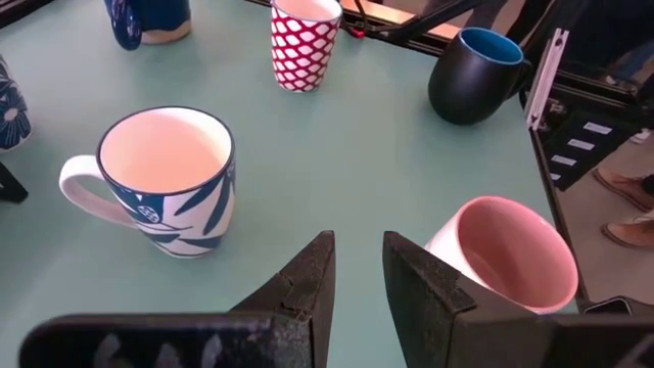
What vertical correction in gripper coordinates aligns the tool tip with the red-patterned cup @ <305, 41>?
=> 0.084 m up.
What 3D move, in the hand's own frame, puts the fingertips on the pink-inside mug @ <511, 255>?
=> 0.153 m right; 0.103 m down; 0.162 m forward.
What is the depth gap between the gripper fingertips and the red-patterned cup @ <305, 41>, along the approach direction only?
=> 0.325 m.
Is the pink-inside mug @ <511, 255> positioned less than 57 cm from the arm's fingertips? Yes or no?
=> Yes.
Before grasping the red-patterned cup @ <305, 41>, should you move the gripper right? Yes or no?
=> No.
